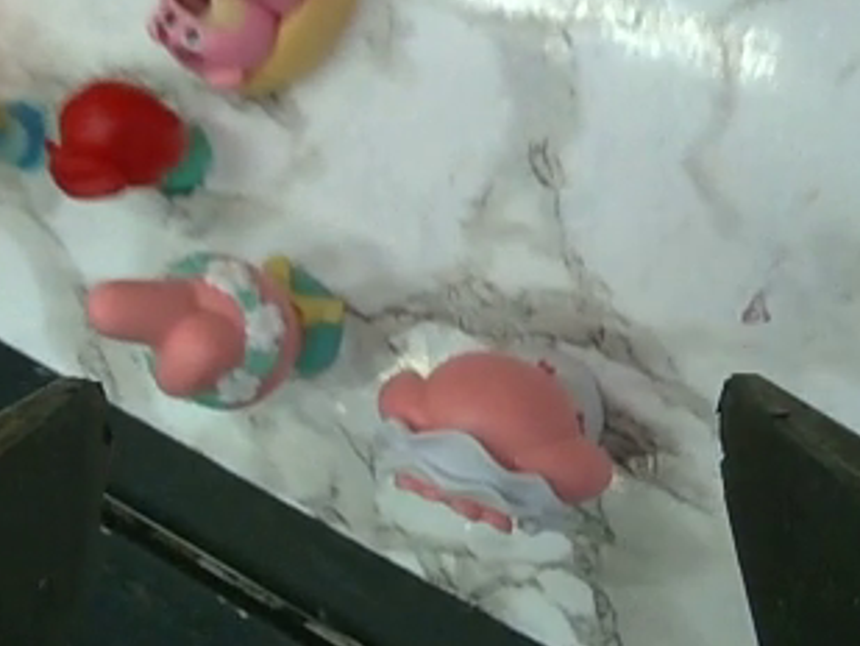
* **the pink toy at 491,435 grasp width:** 5.2 cm.
